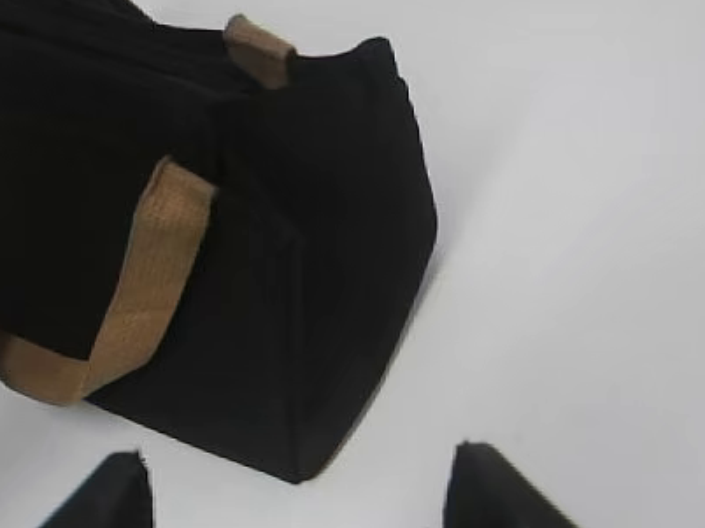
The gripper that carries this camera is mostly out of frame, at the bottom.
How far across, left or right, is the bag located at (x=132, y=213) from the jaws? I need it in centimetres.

5.6 cm to the left

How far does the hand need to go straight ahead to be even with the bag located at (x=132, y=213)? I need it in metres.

0.200 m

